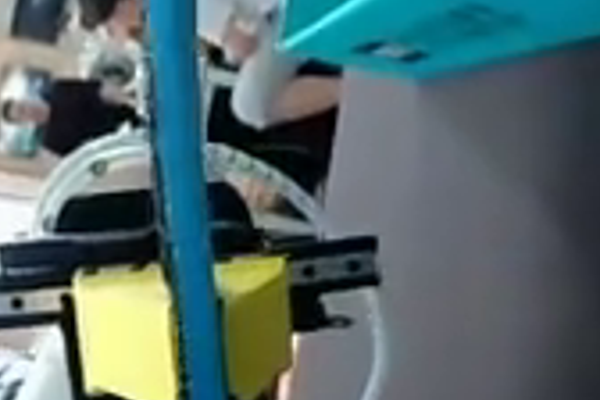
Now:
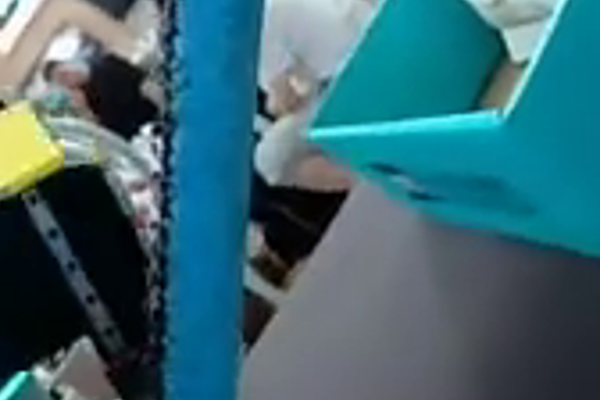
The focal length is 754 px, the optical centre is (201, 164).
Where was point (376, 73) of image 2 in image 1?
out of view
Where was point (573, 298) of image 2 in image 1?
[593, 82]
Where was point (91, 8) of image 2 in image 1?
[24, 44]
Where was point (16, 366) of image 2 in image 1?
moved
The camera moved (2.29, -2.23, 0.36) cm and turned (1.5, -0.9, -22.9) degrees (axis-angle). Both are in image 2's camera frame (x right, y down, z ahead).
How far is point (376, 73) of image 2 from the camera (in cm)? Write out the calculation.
Match in image 1: out of view, so can't triangulate
Estimated depth ≈ 69.0 cm
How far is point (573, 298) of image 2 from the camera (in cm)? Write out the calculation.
Match in image 1: (593, 82)
Lens distortion: too large to triangulate
Estimated depth ≈ 42.0 cm
